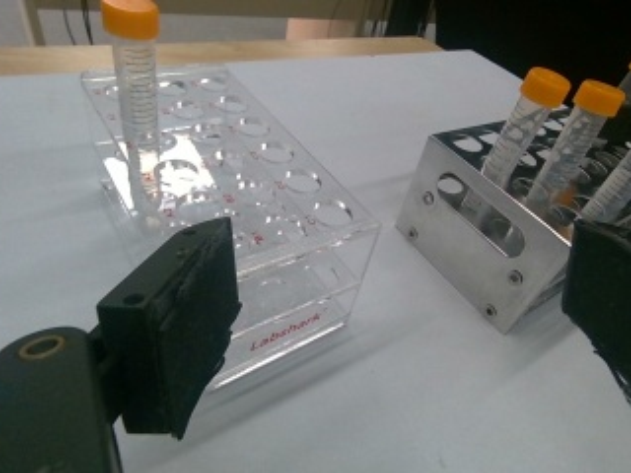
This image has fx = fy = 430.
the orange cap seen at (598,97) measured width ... 2 centimeters.
